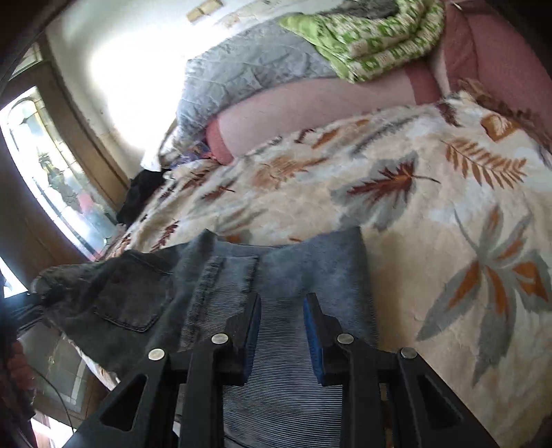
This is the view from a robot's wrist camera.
**Between the spot at pixel (414, 142) and the spot at pixel (332, 266), what's closest to the camera?**
spot at pixel (332, 266)

**How far is the spot at pixel (147, 151) from where the picture was taken in cm?**
78.2

**whether the spot at pixel (350, 199) is farther from the viewer than the spot at pixel (198, 69)**
No

**Need depth of the spot at pixel (299, 145) from the camera. I need it in cm.**
46.3

**Distance of the spot at pixel (166, 205) from the lens in cm?**
54.5

**Distance from the spot at pixel (350, 199) to the spot at pixel (299, 145) in cm?**
27.5

